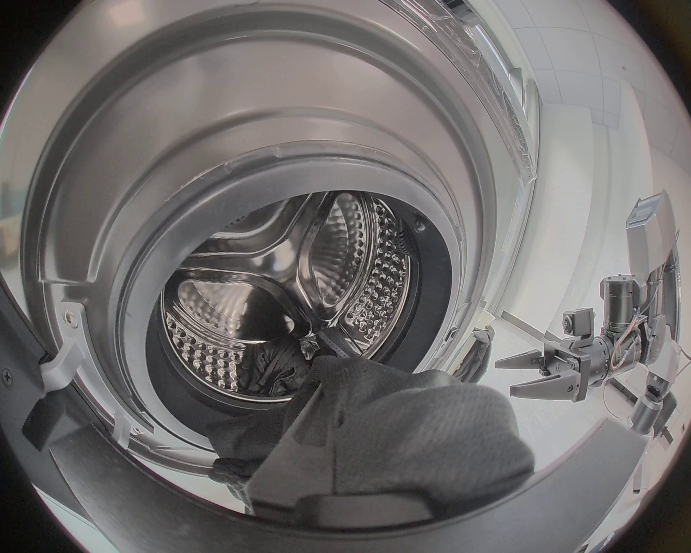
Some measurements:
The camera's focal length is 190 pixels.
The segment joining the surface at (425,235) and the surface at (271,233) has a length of 0.282 m.
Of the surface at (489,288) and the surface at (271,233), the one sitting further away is the surface at (271,233).
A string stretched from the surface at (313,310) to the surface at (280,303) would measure 0.094 m.
